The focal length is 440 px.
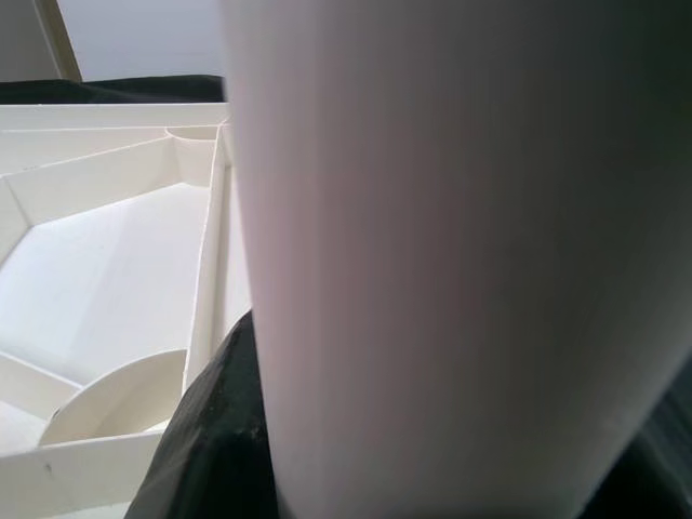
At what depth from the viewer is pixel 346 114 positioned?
0.044 m

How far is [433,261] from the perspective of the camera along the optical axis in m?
0.048

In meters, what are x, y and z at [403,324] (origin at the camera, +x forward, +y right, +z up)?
(0.051, 0.007, -0.008)

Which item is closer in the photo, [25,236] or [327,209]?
[327,209]

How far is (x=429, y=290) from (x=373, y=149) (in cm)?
1.7

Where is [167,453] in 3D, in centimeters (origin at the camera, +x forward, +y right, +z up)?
(6.0, -2.5, -2.7)

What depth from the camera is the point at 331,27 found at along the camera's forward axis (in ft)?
0.130

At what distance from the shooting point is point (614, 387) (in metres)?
0.056

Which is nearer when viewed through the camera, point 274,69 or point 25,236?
point 274,69

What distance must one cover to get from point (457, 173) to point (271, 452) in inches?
1.81

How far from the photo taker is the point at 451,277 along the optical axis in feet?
0.158

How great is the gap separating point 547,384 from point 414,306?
0.020 m

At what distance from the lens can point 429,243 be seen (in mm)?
47

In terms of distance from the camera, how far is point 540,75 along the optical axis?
4.0cm

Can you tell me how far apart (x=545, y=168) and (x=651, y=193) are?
0.038ft

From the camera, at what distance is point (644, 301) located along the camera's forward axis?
5.2 centimetres

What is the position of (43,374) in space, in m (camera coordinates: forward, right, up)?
(0.144, -0.100, -0.040)

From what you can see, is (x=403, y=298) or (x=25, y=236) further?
(x=25, y=236)

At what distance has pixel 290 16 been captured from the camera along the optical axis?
40 millimetres

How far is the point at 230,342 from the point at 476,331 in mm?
40

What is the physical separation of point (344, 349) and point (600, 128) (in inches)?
1.43
